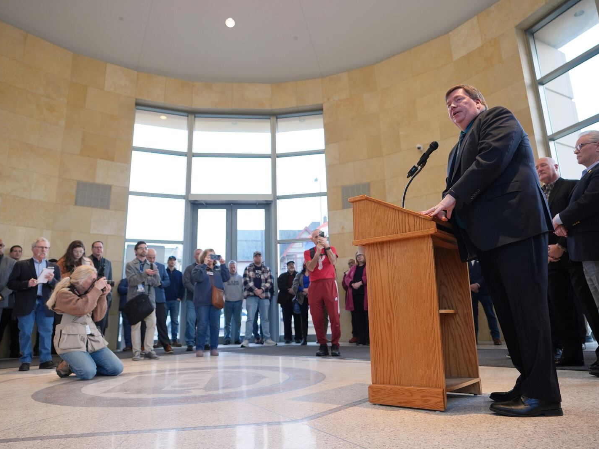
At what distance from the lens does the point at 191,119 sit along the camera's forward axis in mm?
9144

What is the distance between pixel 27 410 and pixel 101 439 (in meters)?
0.96

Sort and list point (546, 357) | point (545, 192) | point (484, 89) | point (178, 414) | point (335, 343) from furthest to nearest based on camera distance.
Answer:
1. point (484, 89)
2. point (335, 343)
3. point (545, 192)
4. point (178, 414)
5. point (546, 357)

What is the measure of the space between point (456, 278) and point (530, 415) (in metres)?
0.80

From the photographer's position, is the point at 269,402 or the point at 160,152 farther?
the point at 160,152

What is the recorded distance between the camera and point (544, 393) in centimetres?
160

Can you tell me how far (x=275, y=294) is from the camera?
28.3ft

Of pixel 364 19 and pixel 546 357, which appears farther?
pixel 364 19

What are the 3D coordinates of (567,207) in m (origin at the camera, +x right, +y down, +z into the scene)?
(1.72, -0.11, 2.58)

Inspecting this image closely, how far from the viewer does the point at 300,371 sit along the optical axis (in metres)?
3.49

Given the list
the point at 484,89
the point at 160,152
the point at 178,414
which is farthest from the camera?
the point at 160,152

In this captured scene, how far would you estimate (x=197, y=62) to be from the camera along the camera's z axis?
8.61 meters

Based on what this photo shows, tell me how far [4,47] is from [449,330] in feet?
28.3

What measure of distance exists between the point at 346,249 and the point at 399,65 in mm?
3974

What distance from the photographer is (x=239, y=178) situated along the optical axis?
903 cm

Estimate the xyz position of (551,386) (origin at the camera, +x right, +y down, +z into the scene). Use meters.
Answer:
(1.00, 0.64, 1.60)

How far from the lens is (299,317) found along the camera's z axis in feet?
25.7

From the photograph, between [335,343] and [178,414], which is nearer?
[178,414]

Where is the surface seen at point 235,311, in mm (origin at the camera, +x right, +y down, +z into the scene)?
(-1199, 1631, 7518)

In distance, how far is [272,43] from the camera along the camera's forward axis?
8366mm

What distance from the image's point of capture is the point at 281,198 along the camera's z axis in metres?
8.95

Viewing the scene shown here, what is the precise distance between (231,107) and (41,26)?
377 centimetres

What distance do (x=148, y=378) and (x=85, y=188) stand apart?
5504 mm
